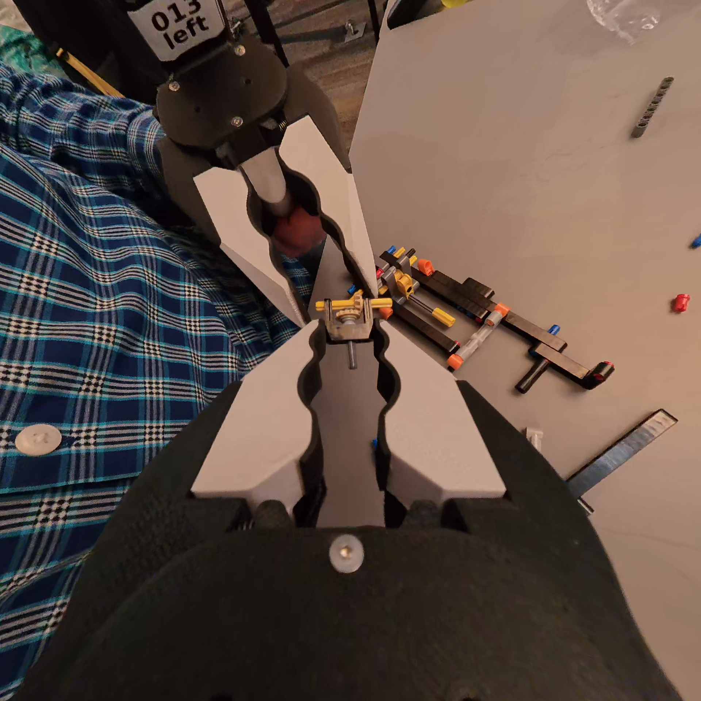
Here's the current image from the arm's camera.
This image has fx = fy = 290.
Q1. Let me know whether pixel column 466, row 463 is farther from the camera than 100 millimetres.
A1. no

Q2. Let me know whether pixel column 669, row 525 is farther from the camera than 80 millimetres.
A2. yes

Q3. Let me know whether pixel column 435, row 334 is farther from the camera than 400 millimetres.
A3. no

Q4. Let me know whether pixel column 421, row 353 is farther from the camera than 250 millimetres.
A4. no

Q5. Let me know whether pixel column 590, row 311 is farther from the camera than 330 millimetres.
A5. no

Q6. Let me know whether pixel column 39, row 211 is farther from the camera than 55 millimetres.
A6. yes

